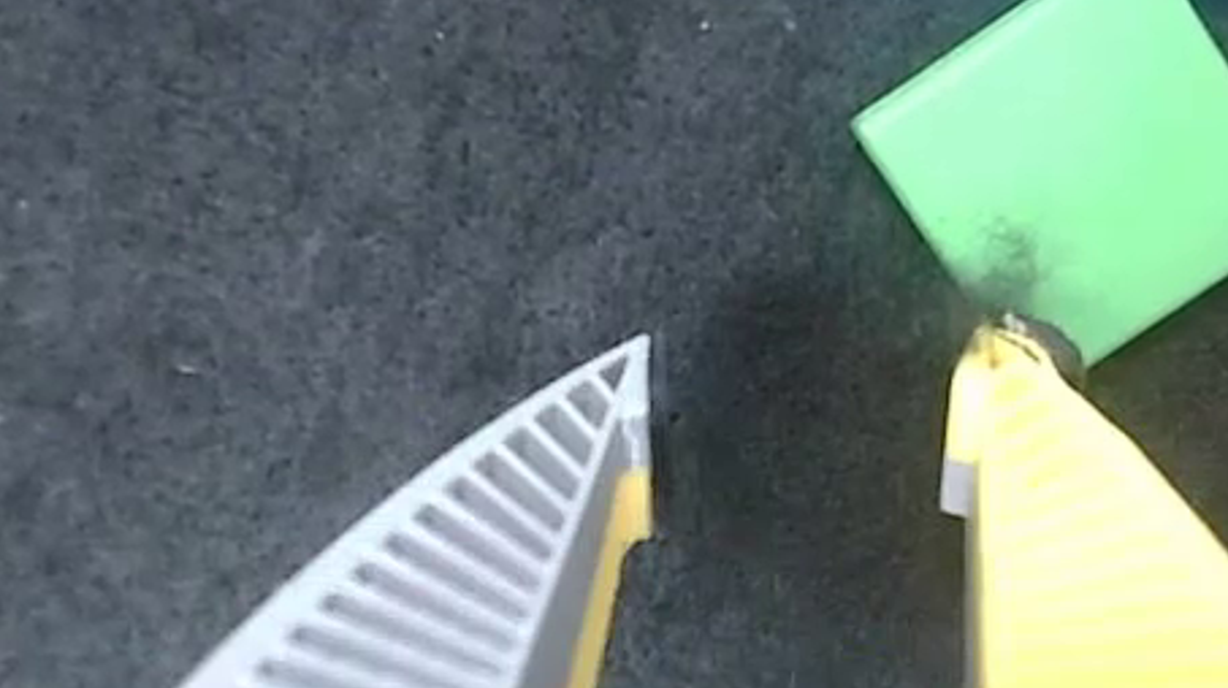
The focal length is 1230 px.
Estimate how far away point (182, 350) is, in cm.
13.5
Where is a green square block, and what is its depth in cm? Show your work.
Location: (1085, 158)
Opposite edges: (994, 25), (1180, 305)
Size in pixels = sqrt((1180 - 994)^2 + (305 - 25)^2) = 336 px
Physical size: about 3.5 cm
Distance from the camera = focal length * physical size / size in pixels = 1230 * 3.5 / 336 = 12.8 cm
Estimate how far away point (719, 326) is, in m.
0.134
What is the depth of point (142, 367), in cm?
13.5
